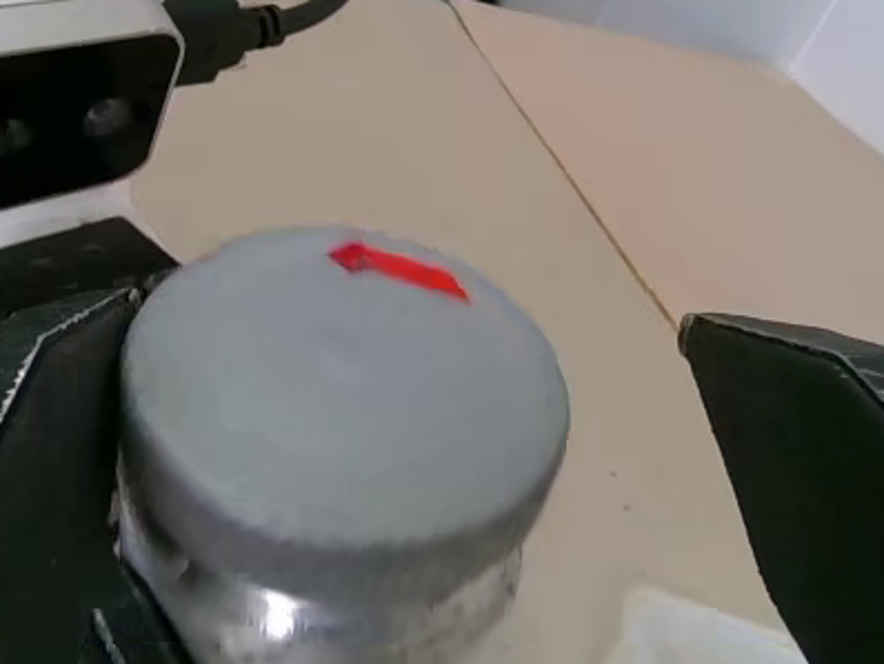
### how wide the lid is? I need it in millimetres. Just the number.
46

